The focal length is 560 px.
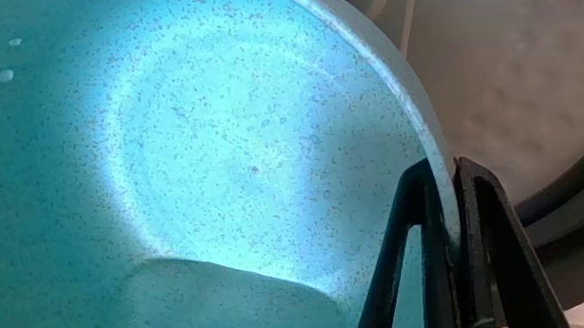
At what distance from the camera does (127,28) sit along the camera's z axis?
5.67 inches

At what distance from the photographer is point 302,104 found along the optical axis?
15.5cm

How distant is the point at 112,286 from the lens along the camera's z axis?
0.16 metres

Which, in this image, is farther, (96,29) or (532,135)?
(532,135)

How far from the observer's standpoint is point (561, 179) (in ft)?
0.61

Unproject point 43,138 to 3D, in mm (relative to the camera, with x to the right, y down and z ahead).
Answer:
(-60, -6, 151)

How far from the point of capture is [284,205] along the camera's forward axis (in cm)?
16.9

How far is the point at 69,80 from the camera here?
0.15 m

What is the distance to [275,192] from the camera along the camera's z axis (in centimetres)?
16.8

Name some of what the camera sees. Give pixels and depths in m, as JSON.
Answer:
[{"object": "dimpled silver underside", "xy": [574, 16], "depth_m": 0.150}]

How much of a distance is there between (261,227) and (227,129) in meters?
0.03

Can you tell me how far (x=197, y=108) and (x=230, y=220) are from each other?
0.04m

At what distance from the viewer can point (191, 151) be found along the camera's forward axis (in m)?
0.17

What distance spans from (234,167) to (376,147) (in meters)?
0.04

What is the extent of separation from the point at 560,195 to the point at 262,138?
0.11 metres

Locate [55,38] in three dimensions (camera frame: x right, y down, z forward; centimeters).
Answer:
(-5.1, -2.7, 13.7)
